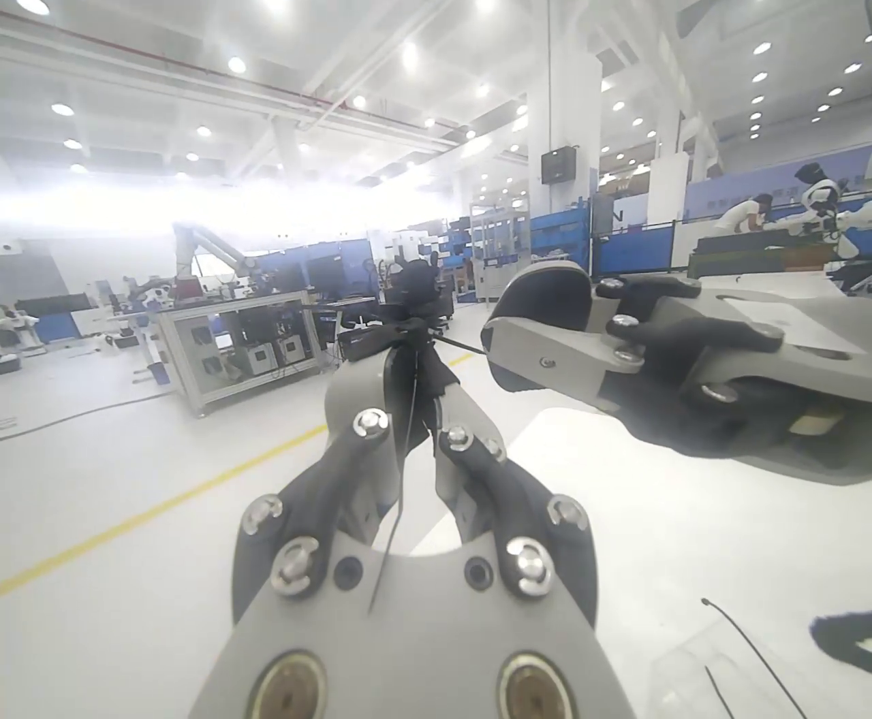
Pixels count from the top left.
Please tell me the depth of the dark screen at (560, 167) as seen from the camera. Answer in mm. 6304 millimetres
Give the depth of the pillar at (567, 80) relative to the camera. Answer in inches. 242 inches
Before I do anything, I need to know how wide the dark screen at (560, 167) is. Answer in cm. 69 centimetres
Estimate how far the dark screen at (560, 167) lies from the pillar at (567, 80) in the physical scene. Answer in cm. 165 centimetres
